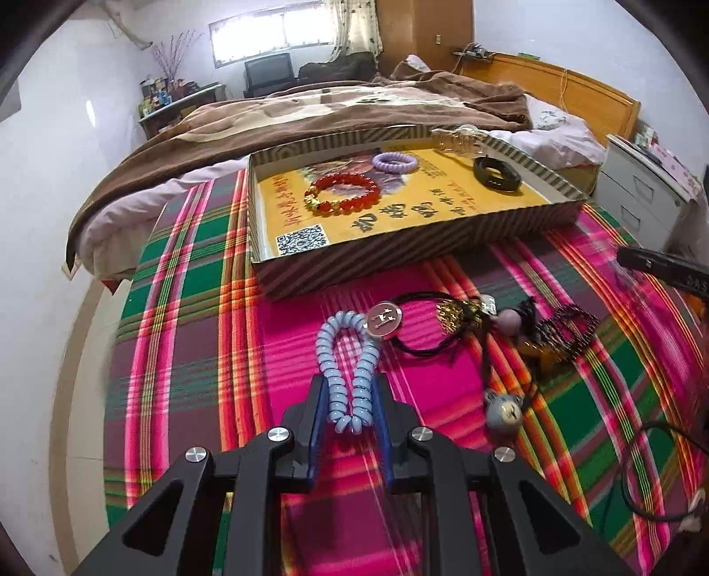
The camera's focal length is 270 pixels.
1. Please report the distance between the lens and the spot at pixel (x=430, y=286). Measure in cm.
about 17.6 centimeters
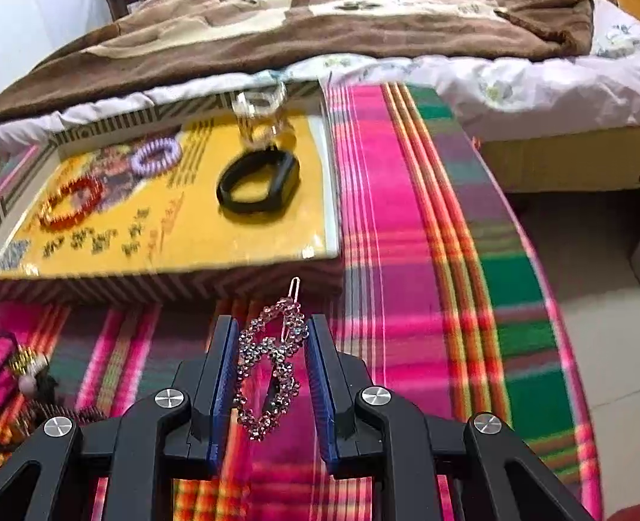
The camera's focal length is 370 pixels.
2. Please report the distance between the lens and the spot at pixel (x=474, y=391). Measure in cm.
about 16.5 centimeters
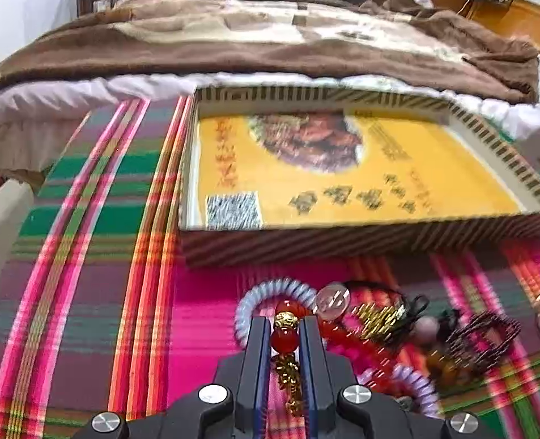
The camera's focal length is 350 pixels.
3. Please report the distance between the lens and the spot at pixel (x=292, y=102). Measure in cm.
about 38.7 centimeters
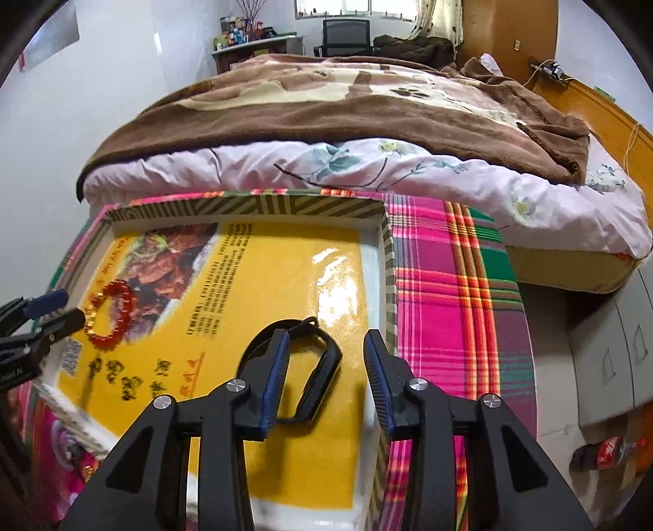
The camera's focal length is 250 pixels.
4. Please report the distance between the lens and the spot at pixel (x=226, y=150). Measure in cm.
about 42.5 centimeters
